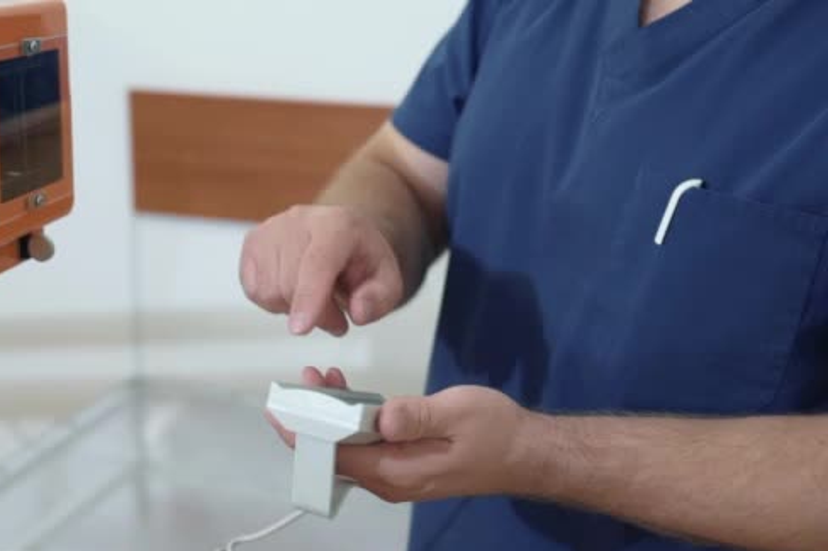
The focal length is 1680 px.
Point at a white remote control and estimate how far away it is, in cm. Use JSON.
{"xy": [323, 438], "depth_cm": 103.1}
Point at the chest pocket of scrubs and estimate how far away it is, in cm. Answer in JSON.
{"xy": [704, 299], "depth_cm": 122.0}
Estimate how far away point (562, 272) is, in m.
1.321
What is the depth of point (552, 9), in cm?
139.2
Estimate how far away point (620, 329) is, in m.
1.263
